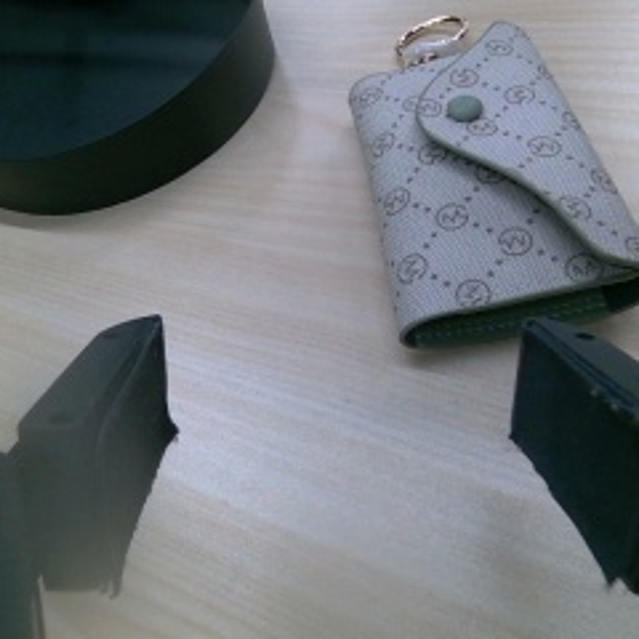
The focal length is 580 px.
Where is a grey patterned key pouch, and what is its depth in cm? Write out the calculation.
Pixel: (515, 246)
Endpoints: (383, 239), (595, 152)
Apparent size = √((595 - 383)² + (239 - 152)²) = 229 px
Real size ≈ 6.1 cm
Depth = focal length · real size / apparent size = 580 · 6.1 / 229 = 15.4 cm
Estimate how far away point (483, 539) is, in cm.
13.2
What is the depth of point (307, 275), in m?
0.183
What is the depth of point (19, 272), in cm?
21.4
